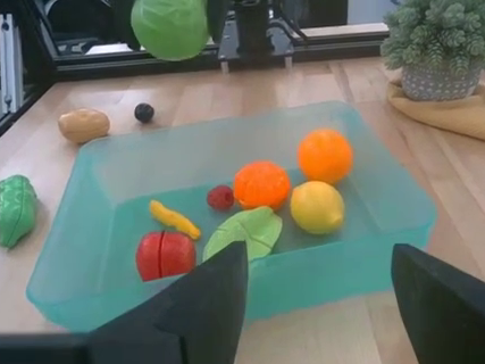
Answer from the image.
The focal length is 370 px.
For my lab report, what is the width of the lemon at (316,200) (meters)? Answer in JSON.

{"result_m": 0.044}

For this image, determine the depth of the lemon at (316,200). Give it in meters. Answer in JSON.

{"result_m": 0.296}

